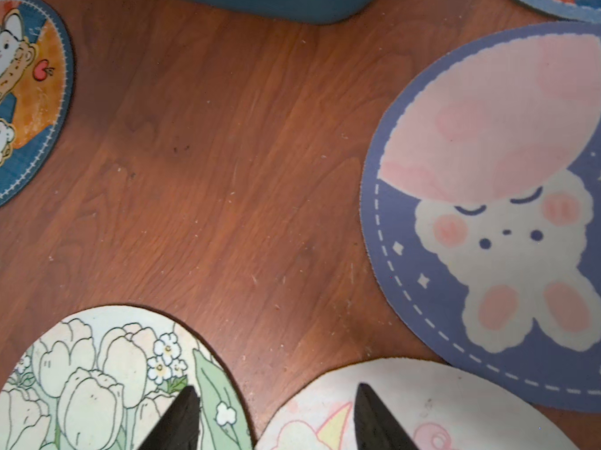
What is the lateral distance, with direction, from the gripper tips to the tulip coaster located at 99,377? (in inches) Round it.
4 in to the left
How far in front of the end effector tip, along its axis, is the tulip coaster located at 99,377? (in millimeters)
62 mm
